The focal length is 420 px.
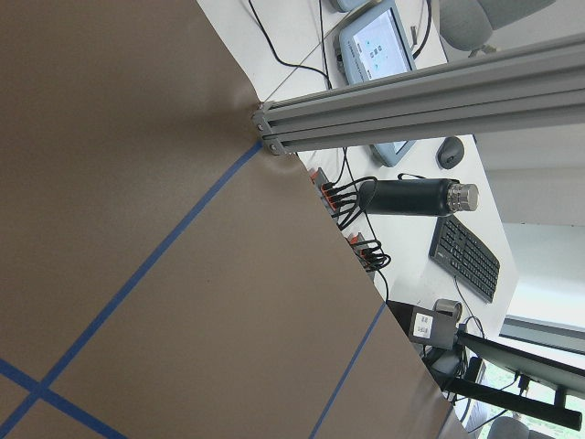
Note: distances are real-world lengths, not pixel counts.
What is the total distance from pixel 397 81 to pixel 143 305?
0.348 meters

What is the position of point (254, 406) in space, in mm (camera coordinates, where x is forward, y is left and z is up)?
(575, 52, -251)

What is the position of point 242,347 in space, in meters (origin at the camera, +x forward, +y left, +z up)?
(0.557, 0.065, -0.165)

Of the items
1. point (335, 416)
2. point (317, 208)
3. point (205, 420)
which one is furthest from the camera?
point (335, 416)

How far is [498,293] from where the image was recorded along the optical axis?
1480mm

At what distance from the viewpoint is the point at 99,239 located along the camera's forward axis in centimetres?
42.2

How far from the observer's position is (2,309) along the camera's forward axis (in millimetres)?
367

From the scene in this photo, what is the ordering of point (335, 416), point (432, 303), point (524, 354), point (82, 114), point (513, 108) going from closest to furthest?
point (513, 108) → point (82, 114) → point (335, 416) → point (524, 354) → point (432, 303)

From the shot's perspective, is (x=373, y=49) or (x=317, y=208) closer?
(x=317, y=208)

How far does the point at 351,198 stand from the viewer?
871 mm

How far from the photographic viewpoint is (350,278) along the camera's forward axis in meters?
0.709

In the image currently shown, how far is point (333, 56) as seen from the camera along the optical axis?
0.809m

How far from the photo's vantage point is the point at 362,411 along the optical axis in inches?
29.53

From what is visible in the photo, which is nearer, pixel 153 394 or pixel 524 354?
pixel 153 394

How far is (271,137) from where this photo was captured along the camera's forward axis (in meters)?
0.547

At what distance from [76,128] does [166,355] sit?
0.852 feet

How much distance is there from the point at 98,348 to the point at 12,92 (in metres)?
0.252

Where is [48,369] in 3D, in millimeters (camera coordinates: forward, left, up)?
(395, 228, -139)

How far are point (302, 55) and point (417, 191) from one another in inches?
12.79

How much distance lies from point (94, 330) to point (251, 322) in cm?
20.4

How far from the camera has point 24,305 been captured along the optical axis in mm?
379

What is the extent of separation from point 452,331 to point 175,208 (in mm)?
845

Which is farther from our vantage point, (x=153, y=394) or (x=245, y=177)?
(x=245, y=177)
